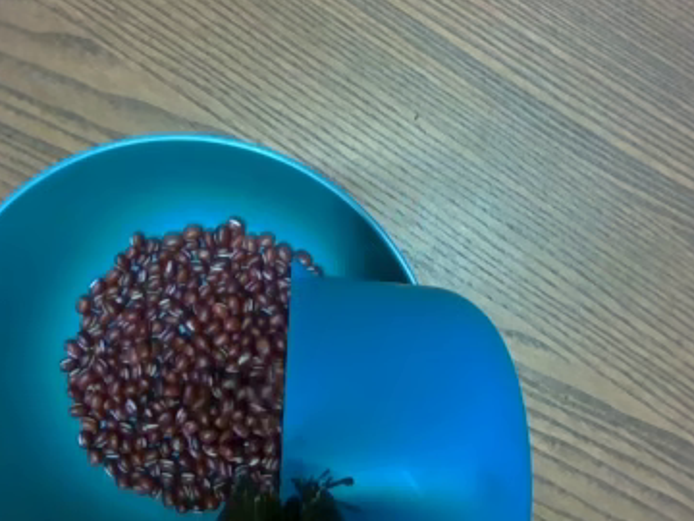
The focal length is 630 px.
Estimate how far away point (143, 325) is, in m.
0.253
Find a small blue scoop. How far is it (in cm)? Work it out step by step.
Location: (403, 390)
Opposite edges: (284, 451), (529, 463)
Size in pixels = √((529 - 284)² + (463 - 451)²) = 245 px
Physical size ≈ 4.4 cm
Depth = focal length × physical size / size in pixels = 630 × 4.4 / 245 = 11.3 cm
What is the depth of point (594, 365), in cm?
29.4
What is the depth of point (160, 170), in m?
0.216
